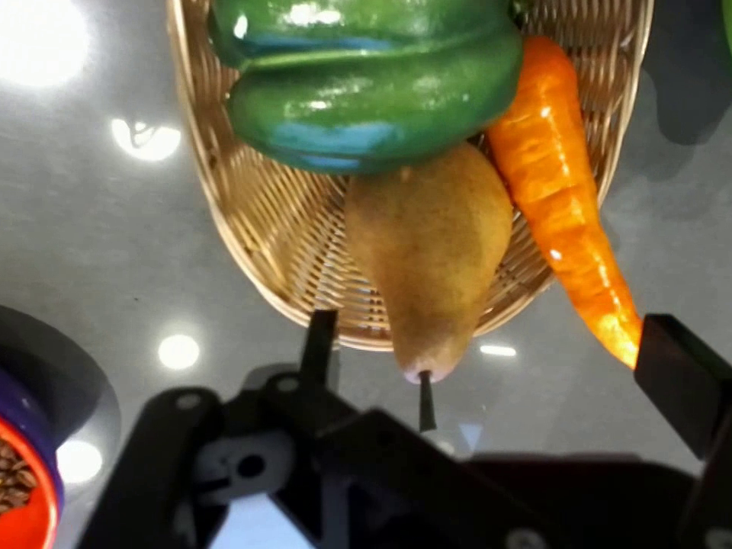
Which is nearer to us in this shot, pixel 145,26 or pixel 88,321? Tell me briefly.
Looks like pixel 145,26.
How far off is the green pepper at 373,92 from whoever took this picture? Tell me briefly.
Looks like 15.0 centimetres.
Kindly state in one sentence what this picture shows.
The picture shows a black gripper above a shiny grey surface, near a wicker basket holding a green pepper, a pear and a carrot.
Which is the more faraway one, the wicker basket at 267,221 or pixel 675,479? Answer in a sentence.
That would be the wicker basket at 267,221.
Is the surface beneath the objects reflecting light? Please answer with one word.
Yes
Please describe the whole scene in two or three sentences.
A wicker basket containing a green pepper, a brownish-yellow pear and an orange carrot rests on a glossy grey surface that reflects several lights. At the lower left, part of a purple and orange bowl holding small brown pieces is visible. The black parts of a gripper extend across the bottom of the view.
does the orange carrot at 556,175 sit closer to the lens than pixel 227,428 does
no
